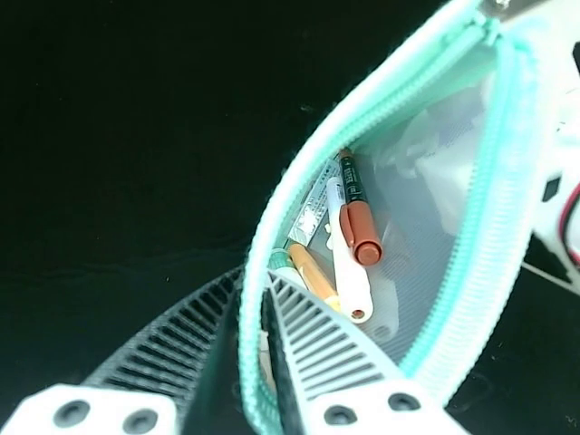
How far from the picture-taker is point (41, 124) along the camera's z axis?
0.32 meters

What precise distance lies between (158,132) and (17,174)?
0.12 meters

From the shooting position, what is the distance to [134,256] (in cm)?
31.0

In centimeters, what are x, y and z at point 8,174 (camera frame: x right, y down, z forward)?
(-22.4, -3.5, 32.6)

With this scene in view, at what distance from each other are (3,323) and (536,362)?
39.5 centimetres

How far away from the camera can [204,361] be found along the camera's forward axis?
0.09 m

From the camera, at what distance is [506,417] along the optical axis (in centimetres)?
27.2

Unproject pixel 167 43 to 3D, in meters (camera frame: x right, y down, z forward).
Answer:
(-0.092, -0.131, 0.307)

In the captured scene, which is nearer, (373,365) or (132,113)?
(373,365)

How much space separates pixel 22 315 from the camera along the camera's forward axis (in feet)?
1.06

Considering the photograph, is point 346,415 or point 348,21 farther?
point 348,21

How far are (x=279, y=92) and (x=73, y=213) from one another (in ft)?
0.60

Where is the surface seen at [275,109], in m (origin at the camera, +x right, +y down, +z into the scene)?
(-0.010, -0.079, 0.295)

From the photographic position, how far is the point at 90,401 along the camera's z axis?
0.243 ft

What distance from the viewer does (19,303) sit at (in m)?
0.33

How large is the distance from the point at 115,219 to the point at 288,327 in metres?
0.25

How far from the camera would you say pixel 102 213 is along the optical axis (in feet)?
1.03

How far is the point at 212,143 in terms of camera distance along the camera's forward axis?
302mm

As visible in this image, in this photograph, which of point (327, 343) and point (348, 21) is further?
point (348, 21)

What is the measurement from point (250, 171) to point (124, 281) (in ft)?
0.42

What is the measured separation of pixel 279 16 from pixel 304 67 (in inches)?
1.64
